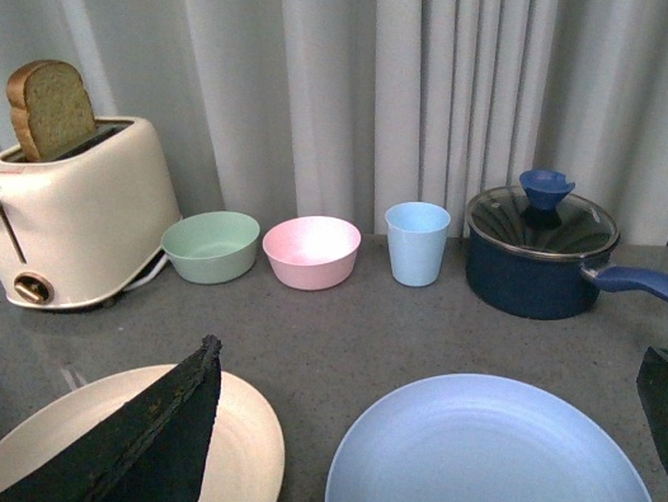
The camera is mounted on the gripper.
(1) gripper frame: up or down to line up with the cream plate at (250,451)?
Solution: Down
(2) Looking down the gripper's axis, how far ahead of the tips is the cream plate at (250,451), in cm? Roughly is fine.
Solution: Roughly 18 centimeters
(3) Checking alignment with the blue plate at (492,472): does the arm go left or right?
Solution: Right
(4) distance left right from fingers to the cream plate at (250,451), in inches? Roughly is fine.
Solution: 4 inches left
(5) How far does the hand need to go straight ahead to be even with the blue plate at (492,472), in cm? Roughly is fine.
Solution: Roughly 18 centimeters
